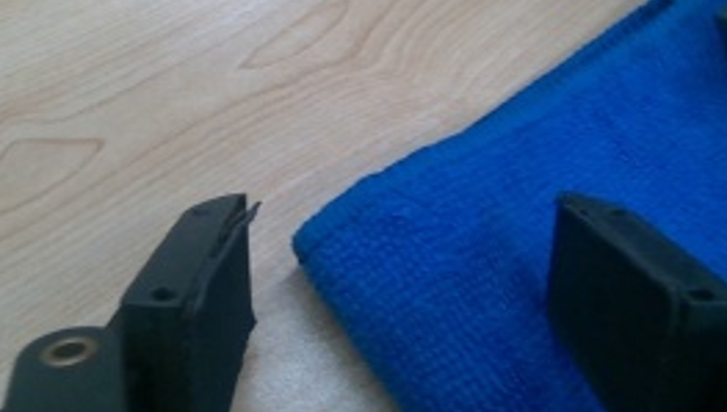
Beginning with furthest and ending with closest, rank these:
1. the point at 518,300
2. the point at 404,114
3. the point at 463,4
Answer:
1. the point at 463,4
2. the point at 404,114
3. the point at 518,300

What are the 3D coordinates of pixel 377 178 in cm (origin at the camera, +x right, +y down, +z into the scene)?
(0.2, -0.5, 10.9)

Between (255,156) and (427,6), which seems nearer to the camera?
(255,156)

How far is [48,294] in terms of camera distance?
113 mm

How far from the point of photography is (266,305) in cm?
11.8

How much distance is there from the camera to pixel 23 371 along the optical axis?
0.060m

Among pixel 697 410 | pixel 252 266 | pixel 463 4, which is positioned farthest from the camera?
pixel 463 4

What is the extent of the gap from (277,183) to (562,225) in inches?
2.45

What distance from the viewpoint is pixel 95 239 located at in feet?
0.393

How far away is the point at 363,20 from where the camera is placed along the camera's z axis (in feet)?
0.516

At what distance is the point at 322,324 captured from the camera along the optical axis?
11.7 centimetres

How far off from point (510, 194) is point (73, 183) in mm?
90

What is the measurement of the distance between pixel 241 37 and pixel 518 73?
0.233 ft

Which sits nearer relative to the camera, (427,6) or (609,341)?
(609,341)

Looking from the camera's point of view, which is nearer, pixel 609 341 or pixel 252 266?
pixel 609 341

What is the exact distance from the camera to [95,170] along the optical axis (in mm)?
127

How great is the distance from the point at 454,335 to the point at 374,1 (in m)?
0.101

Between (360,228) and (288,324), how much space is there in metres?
0.030

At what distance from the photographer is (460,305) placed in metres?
0.098

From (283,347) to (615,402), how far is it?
5.9cm

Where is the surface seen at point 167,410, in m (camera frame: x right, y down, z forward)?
(-0.023, 0.024, 0.068)

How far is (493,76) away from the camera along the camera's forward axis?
154mm

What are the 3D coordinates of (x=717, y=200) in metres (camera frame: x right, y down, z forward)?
(0.073, -0.001, 0.127)
